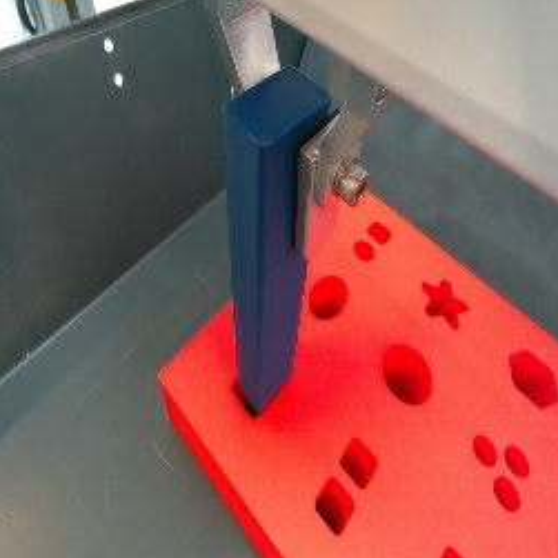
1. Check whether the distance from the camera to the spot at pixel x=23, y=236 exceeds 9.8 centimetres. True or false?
true
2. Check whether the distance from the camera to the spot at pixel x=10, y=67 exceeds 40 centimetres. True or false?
false
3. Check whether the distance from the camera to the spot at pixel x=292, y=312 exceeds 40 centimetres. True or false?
false
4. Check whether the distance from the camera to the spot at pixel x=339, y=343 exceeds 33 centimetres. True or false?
false
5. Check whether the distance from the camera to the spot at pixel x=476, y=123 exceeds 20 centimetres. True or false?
false
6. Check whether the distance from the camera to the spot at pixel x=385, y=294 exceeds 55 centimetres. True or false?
false
